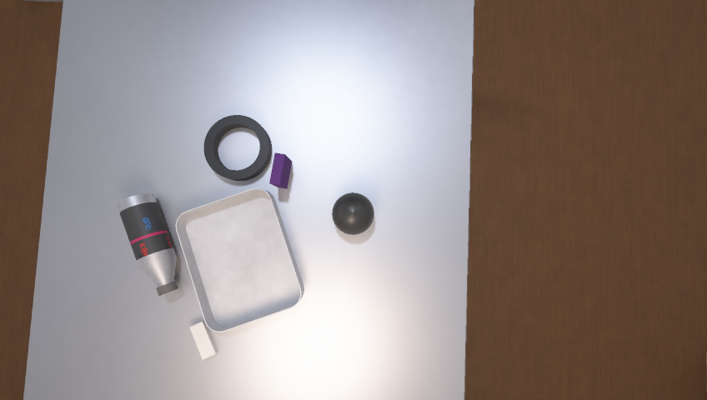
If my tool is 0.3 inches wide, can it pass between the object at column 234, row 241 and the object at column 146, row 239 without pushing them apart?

Yep

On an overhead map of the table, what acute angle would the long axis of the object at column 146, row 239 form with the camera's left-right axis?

Around 68°

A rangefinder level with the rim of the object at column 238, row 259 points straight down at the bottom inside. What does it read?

Around 1.3 inches

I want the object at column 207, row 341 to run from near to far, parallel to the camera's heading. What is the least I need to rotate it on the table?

Around 24°

